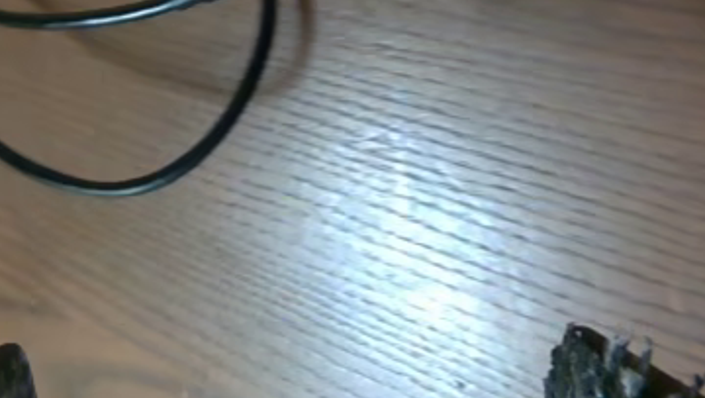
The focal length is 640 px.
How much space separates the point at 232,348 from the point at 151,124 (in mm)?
83

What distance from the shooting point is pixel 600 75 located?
14.6cm

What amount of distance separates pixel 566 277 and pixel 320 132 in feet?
0.241

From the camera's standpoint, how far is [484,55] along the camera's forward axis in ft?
0.502

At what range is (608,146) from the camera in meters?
0.151

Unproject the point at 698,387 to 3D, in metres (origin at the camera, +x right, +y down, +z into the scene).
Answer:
(0.082, 0.045, 0.165)

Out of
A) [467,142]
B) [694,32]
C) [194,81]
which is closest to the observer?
[694,32]

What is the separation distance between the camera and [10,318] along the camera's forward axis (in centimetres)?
27.1

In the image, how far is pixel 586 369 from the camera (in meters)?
0.096

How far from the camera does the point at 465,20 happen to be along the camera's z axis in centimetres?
15.1

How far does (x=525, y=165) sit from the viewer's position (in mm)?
160

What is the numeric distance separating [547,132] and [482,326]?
0.058 meters

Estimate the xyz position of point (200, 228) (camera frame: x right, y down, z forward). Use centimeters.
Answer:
(-5.1, 1.0, 20.7)

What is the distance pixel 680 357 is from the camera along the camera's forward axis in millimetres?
165

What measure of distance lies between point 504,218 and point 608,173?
2.7 cm

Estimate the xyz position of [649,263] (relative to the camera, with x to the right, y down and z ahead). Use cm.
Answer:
(6.9, 1.5, 15.8)

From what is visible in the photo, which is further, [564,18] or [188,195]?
[188,195]

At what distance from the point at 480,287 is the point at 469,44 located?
0.214 ft

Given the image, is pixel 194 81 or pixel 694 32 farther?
pixel 194 81

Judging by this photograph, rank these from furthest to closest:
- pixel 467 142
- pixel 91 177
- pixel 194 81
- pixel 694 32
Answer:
pixel 91 177 → pixel 194 81 → pixel 467 142 → pixel 694 32

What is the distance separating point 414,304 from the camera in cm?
18.8

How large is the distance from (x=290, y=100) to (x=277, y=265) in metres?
0.055

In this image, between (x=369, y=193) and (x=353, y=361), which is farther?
(x=353, y=361)
